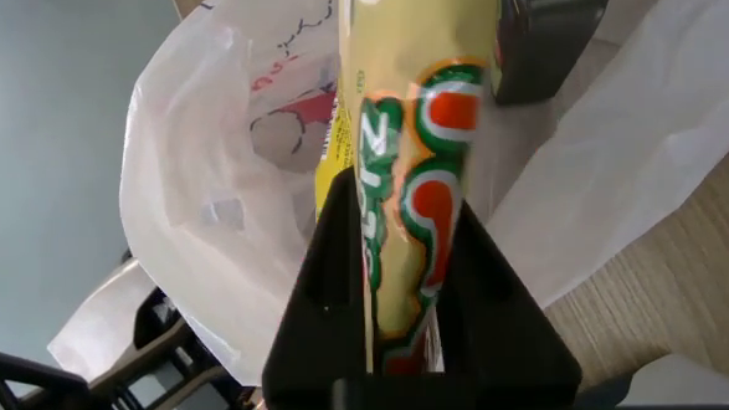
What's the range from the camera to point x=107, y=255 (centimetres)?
112.7 centimetres.
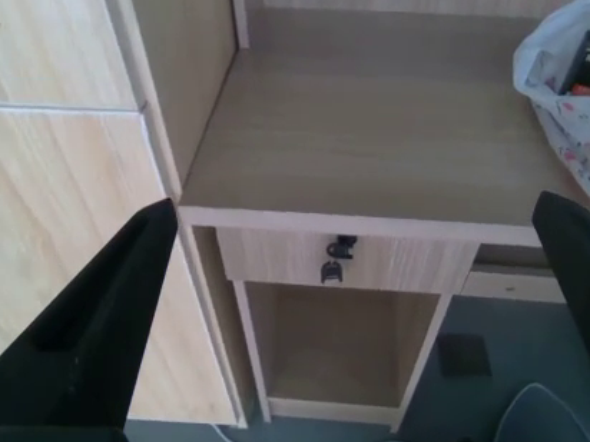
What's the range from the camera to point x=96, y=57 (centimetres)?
36.0 centimetres.
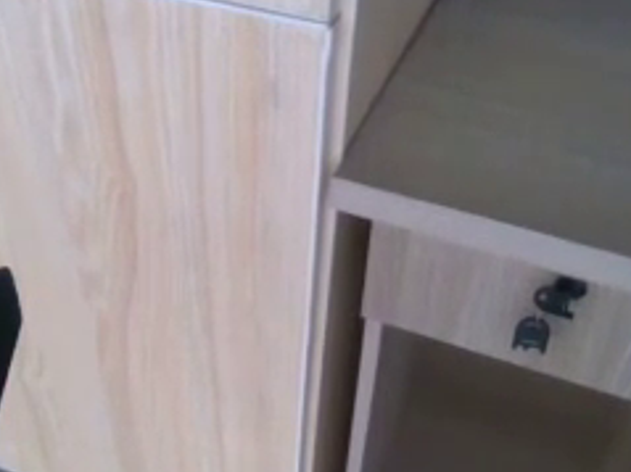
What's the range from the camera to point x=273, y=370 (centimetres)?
77.4 centimetres.
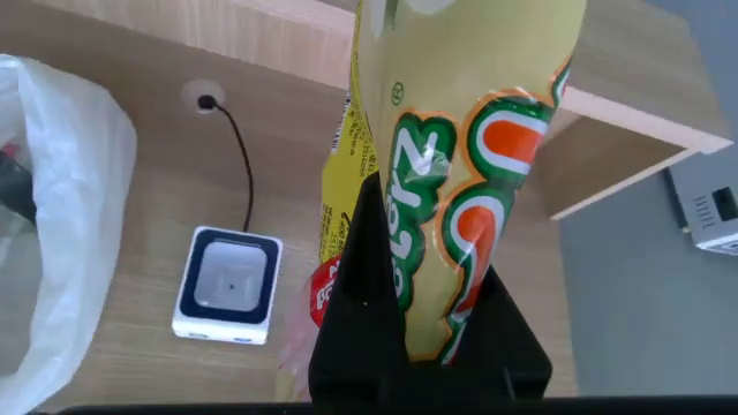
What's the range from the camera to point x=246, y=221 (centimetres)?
45.9 centimetres.
